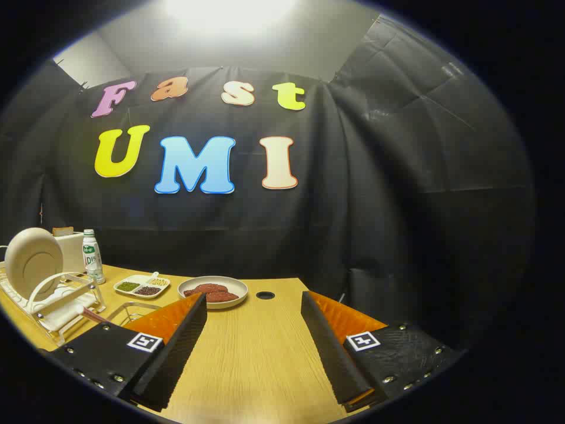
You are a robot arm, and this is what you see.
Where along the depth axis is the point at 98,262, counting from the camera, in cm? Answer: 35.3 centimeters
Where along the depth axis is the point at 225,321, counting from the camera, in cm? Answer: 34.3 centimeters
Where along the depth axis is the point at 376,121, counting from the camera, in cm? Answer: 87.6 centimeters
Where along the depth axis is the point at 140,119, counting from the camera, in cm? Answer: 54.1 centimeters
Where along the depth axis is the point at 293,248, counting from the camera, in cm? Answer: 69.9 centimeters
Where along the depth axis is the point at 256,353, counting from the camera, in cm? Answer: 23.7 centimeters
